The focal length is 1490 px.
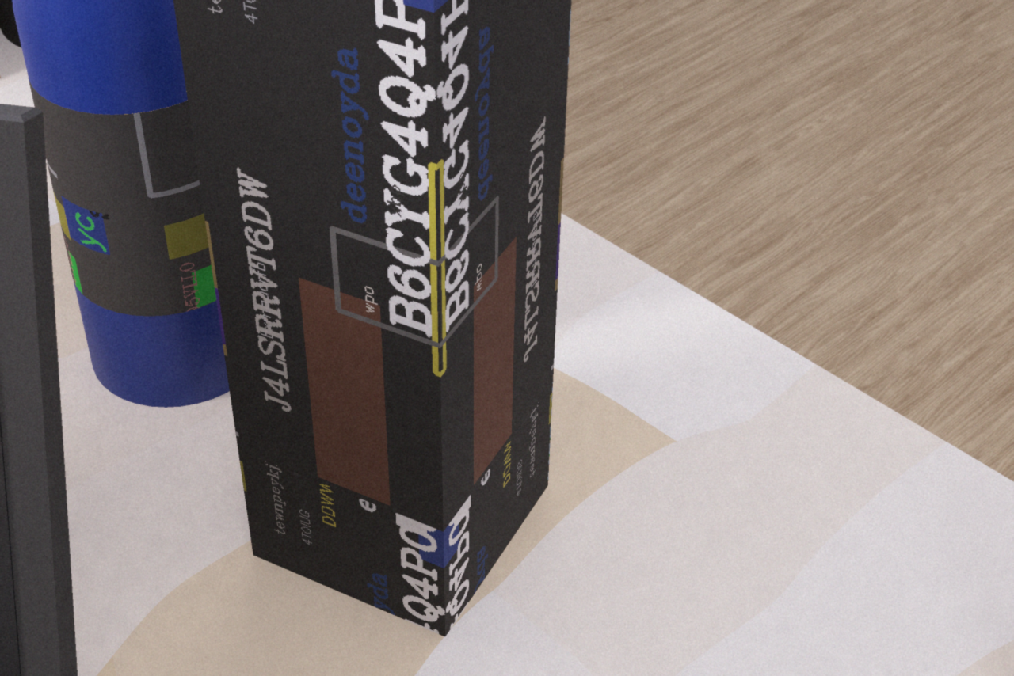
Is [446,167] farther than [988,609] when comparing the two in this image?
No

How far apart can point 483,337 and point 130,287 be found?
0.467ft

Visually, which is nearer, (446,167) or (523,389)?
(446,167)

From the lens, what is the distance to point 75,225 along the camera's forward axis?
45.9 cm

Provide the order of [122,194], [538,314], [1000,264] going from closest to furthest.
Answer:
[538,314] < [122,194] < [1000,264]

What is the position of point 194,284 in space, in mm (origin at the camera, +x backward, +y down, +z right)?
(-471, -17, -99)

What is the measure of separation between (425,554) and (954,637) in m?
0.157

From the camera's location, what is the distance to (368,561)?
1.390 ft

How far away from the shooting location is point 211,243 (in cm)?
37.3

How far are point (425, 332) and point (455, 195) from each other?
0.037m

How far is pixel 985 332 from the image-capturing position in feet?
5.982

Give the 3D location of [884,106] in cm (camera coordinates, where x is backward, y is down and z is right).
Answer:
(-221.7, -34.5, 56.2)

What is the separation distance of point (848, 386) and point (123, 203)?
24.9 centimetres

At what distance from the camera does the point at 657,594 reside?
1.452 feet

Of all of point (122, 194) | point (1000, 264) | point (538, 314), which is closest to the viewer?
point (538, 314)

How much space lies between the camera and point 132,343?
483mm

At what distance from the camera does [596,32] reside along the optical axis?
7.783 ft

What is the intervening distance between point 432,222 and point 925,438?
0.232 meters

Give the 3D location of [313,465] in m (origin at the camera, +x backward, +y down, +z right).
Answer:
(-0.409, 0.035, -0.053)

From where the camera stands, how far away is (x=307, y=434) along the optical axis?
0.402 meters

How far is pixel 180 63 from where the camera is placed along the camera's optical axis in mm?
424

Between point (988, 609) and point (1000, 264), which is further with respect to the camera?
point (1000, 264)

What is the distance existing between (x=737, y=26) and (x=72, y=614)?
220.0 centimetres
